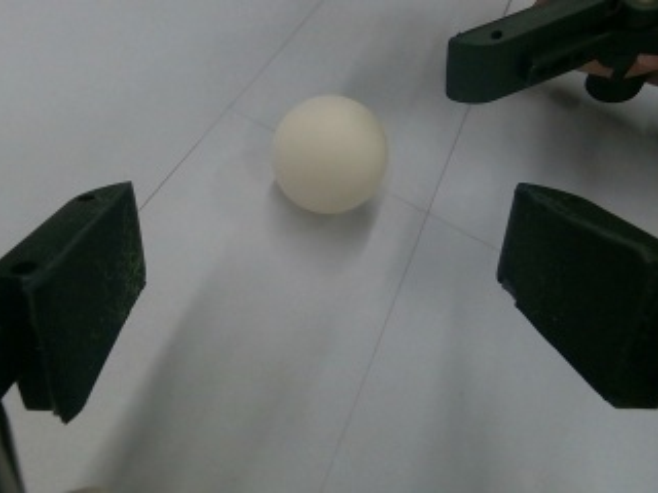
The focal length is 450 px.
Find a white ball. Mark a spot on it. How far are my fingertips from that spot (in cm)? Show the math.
Where the fingertips would meet: pixel (313, 227), depth: about 10.8 cm
White ball: pixel (327, 140), depth: about 13.8 cm
Ahead = object depth - fingertip depth = 13.8 - 10.8 = 3.0 cm
Right of the fingertips: about 0.6 cm
Down from the fingertips: about -2.8 cm
Total distance = sqrt(ahead^2 + right^2 + down^2) = sqrt(3.0^2 + 0.6^2 + (-2.8)^2) = 4.1 cm
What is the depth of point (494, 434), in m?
0.141
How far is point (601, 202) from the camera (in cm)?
20.7
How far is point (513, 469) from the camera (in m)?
0.136
